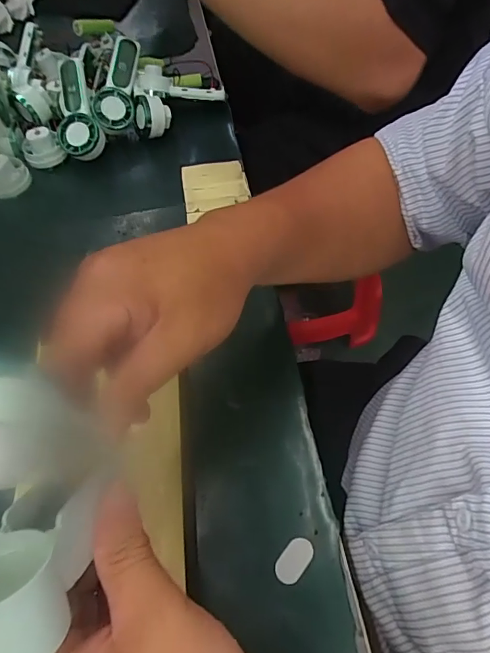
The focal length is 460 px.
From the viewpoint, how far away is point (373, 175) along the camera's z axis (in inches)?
12.81

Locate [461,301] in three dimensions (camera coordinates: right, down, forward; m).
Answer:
(0.144, -0.017, 0.310)

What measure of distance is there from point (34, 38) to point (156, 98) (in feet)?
0.59

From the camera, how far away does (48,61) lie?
19.35 inches

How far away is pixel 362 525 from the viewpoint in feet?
1.07

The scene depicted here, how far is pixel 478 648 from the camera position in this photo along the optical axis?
0.25 m

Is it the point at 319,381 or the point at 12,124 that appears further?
the point at 319,381

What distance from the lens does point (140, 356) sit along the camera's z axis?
8.29 inches

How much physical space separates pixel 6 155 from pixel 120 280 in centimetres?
30.1

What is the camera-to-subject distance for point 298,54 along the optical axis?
41.9 cm

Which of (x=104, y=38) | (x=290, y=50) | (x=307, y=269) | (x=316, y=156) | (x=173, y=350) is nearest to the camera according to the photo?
(x=173, y=350)

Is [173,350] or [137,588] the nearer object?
[137,588]

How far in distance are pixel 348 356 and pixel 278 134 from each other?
2.054 ft

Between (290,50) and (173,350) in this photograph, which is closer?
(173,350)

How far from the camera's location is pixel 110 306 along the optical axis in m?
0.20

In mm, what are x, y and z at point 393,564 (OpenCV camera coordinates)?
(93, 149, 296)

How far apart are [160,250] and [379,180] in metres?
0.19

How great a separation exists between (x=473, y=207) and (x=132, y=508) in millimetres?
273

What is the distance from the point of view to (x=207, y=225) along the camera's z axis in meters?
0.24

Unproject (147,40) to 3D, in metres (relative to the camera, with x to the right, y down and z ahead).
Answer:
(-0.120, -0.354, 0.562)

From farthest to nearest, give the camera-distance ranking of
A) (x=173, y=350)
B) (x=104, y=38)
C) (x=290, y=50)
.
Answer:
1. (x=104, y=38)
2. (x=290, y=50)
3. (x=173, y=350)

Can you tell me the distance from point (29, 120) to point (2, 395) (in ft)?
1.29

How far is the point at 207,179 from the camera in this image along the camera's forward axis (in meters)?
0.43
